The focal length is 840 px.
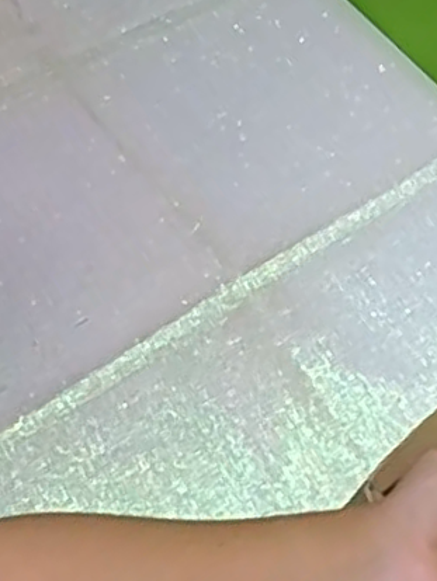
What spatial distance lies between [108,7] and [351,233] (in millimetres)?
328

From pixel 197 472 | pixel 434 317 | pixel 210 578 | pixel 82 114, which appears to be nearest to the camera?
pixel 210 578

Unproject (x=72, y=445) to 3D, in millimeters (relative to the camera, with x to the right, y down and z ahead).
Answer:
(-101, 105, 597)

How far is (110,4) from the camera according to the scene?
2.591 ft

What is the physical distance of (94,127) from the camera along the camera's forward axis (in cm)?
72.2

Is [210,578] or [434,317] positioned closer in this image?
[210,578]

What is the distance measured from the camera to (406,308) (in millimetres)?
661

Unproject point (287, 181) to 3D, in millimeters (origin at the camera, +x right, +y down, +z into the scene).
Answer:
(59, -93, 716)

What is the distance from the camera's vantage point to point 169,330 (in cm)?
64.2

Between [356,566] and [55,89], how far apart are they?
49.7 cm

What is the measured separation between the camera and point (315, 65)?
30.28 inches

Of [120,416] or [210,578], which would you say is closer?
[210,578]

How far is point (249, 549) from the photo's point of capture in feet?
1.331

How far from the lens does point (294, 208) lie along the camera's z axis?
2.301ft

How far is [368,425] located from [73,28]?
1.464 ft

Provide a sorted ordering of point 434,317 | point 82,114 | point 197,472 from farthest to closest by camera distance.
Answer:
point 82,114, point 434,317, point 197,472

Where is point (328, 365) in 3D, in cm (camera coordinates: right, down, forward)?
(8.0, 5.4, 63.9)

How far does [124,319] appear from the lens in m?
0.647

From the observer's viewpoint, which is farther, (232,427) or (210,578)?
(232,427)

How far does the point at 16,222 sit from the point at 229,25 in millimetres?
286

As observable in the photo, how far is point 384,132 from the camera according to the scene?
0.748m

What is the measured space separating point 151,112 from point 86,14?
0.137 metres

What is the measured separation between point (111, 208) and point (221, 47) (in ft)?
0.664
